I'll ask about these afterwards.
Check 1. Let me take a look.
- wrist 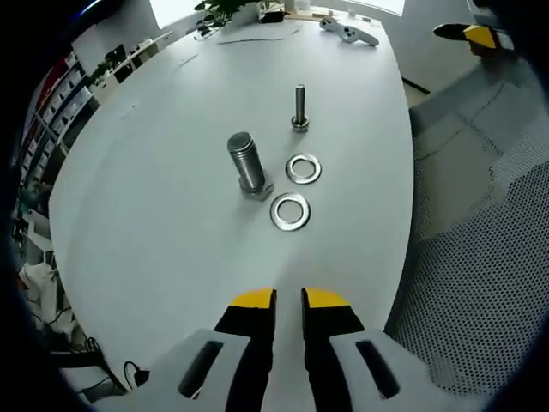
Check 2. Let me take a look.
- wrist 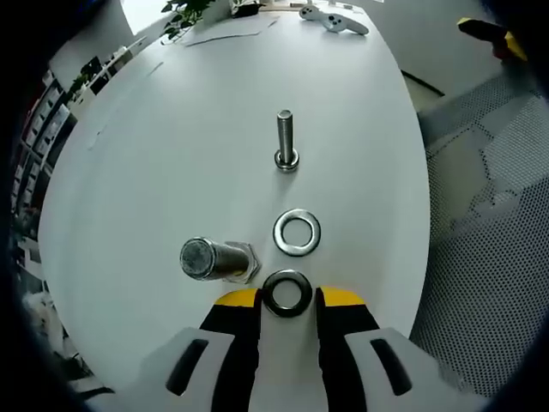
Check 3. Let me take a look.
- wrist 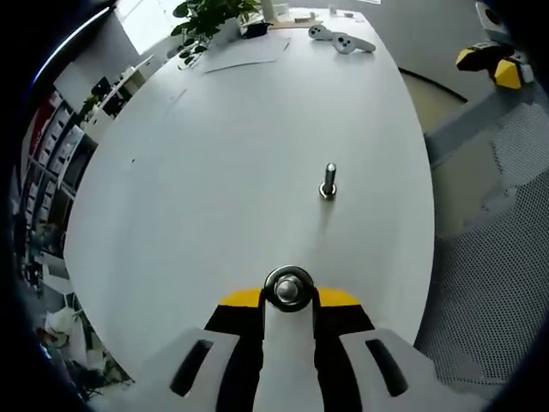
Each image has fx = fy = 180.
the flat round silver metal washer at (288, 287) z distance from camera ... 12.7 centimeters
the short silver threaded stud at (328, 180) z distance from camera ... 17.0 centimeters
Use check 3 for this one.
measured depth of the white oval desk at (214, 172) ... 24.9 centimeters
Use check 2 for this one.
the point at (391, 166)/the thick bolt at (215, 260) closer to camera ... The thick bolt at (215, 260)
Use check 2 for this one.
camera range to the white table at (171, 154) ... 16.7 centimeters
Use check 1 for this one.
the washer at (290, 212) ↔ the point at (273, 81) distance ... 23.1 centimeters
